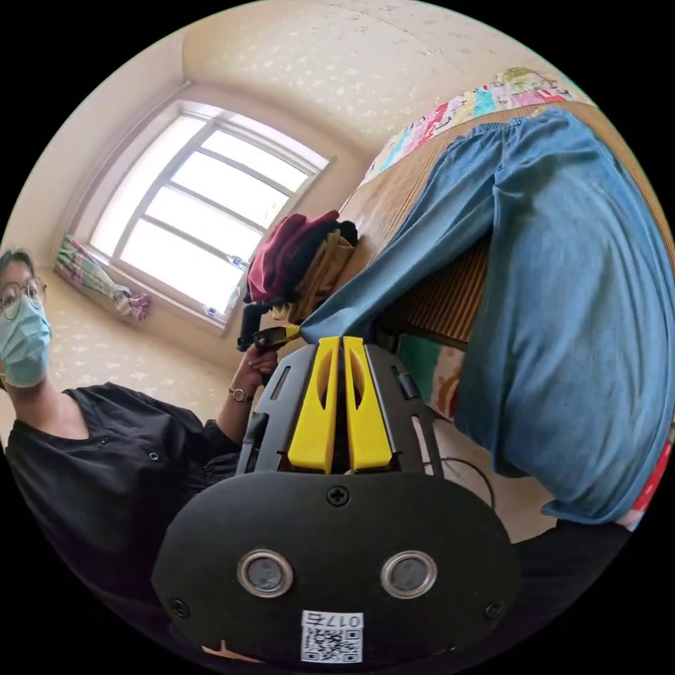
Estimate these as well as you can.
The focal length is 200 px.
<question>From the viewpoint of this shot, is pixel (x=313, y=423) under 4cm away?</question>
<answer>no</answer>
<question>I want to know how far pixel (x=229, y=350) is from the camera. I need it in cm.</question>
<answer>Around 151.2cm.</answer>
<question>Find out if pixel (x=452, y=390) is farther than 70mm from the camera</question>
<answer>yes</answer>
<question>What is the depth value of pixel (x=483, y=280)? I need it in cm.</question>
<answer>Looks like 17.9cm.</answer>
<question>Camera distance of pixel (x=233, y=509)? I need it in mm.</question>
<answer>Around 38mm.</answer>
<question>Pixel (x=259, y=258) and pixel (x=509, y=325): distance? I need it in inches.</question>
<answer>Straight line: 24.6in.</answer>
